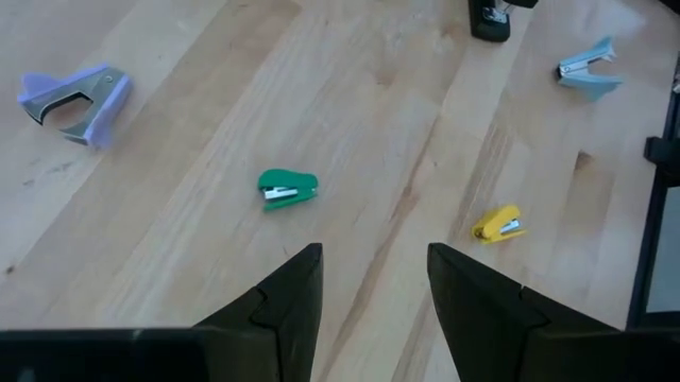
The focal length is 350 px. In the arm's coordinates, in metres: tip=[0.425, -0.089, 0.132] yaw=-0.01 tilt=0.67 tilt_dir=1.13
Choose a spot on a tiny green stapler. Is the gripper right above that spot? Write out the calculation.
Tiny green stapler: pixel (287, 186)
Where the gripper would land: (296, 270)
Error right in the picture ~ -0.011 m
Error up in the picture ~ 0.053 m
Picture right, in the arm's axes = (cos(yaw), sin(yaw)) = (cos(-0.01), sin(-0.01)) = (1.000, -0.010)
Picture up, in the arm's axes = (-sin(yaw), cos(yaw)) = (0.010, 1.000)
Move = error right * picture right + error up * picture up = -0.011 * (1.000, -0.010) + 0.053 * (0.010, 1.000) = (-0.010, 0.053) m
New position = tip + move = (0.425, -0.089) + (-0.010, 0.053) = (0.415, -0.036) m
Length of the move = sqrt((-0.010)**2 + 0.053**2) = 0.054 m
Lined up (within 0.02 m)? 0.054 >= 0.02, so no
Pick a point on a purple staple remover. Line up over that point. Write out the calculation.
Purple staple remover: pixel (100, 84)
Where the gripper would land: (296, 270)
Error right in the picture ~ -0.128 m
Error up in the picture ~ 0.111 m
Picture right, in the arm's axes = (cos(yaw), sin(yaw)) = (cos(-0.01), sin(-0.01)) = (1.000, -0.010)
Picture up, in the arm's axes = (-sin(yaw), cos(yaw)) = (0.010, 1.000)
Move = error right * picture right + error up * picture up = -0.128 * (1.000, -0.010) + 0.111 * (0.010, 1.000) = (-0.127, 0.112) m
New position = tip + move = (0.425, -0.089) + (-0.127, 0.112) = (0.298, 0.023) m
Length of the move = sqrt((-0.127)**2 + 0.112**2) = 0.169 m
Lined up to begin with (within 0.02 m)? 0.169 >= 0.02, so no
